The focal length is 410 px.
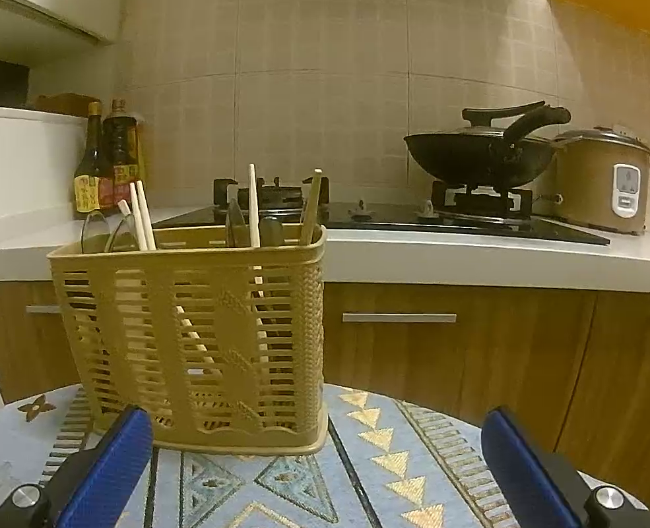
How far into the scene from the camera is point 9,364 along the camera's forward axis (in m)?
0.54

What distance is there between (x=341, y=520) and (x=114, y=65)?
1230 mm

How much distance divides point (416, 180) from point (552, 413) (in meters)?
0.69

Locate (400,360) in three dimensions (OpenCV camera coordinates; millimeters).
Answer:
(101, 127, 520)

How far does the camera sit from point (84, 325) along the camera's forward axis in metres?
0.24

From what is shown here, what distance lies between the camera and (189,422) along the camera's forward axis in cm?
25.7

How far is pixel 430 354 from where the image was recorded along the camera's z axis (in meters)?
0.52

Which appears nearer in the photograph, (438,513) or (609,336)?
(438,513)

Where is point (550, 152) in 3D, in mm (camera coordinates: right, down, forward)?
(432, -224, 679)

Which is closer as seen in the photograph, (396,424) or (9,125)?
(396,424)

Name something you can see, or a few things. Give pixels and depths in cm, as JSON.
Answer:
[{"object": "black wok", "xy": [480, 156], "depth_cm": 67.1}]

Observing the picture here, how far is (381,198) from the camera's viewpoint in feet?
3.46

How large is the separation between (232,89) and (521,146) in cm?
74.0

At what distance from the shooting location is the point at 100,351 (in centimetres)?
24.9

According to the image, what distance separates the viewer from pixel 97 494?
6.9cm

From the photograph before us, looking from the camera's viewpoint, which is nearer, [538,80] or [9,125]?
[9,125]

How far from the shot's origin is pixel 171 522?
0.19 m

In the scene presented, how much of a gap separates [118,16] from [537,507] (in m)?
1.35
